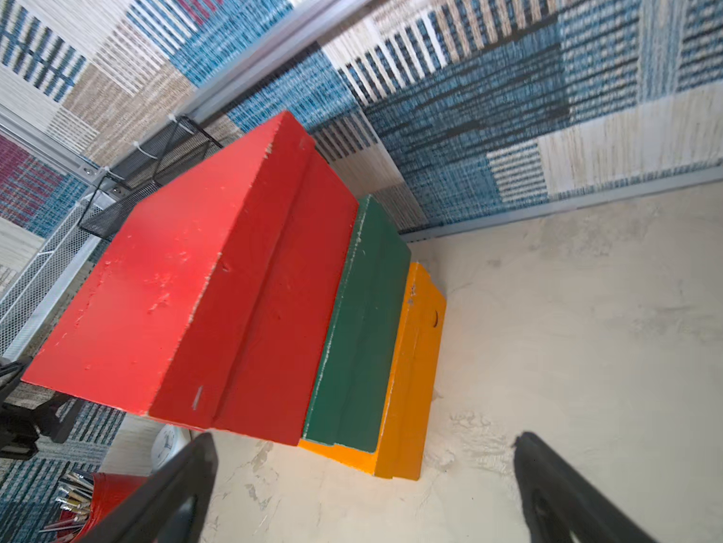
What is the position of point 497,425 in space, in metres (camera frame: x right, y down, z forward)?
(0.173, 0.181, 0.402)

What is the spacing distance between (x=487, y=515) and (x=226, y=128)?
655mm

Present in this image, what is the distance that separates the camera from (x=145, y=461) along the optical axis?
76.2 cm

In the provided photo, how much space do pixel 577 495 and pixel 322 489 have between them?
20.28 inches

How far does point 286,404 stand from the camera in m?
0.258

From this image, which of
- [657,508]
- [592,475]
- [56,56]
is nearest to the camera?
[657,508]

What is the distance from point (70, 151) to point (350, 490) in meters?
0.844

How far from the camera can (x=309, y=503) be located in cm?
49.7

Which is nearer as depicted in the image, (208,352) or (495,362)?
(208,352)

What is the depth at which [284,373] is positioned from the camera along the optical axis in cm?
26.0

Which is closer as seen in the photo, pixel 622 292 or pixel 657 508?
pixel 657 508

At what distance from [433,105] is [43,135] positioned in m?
0.786

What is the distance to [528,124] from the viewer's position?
1.436 ft

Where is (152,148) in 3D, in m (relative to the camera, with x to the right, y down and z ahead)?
(-0.377, -0.206, 0.585)

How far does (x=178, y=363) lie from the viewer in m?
0.194

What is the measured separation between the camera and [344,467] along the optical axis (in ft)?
1.614

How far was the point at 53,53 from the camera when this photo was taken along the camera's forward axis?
49.7cm

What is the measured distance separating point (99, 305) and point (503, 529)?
1.613 feet

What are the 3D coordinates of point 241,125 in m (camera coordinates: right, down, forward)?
(-0.205, -0.232, 0.554)

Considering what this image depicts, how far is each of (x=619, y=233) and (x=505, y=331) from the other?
0.635 ft

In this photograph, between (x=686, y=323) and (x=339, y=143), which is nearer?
(x=686, y=323)

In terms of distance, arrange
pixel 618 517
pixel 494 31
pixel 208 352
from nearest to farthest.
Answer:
pixel 618 517
pixel 208 352
pixel 494 31

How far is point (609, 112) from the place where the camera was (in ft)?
1.310
